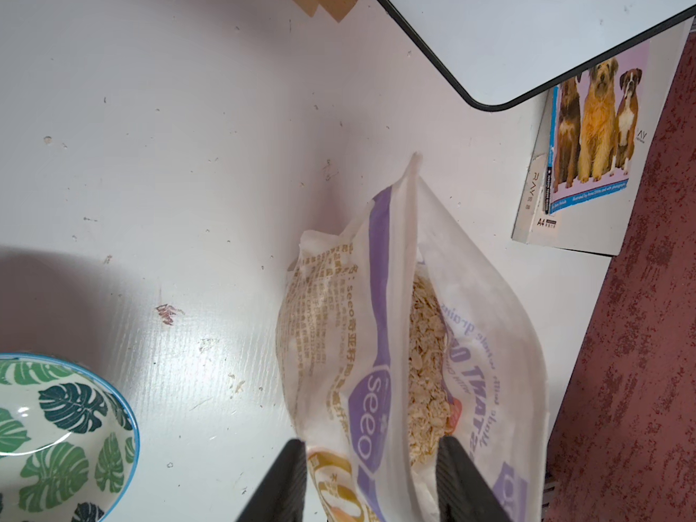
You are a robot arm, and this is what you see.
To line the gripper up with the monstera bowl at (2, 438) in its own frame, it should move 21.8 cm left and 9.9 cm down.
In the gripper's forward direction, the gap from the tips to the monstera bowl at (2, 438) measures 8.0 cm.
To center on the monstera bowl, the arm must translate left.
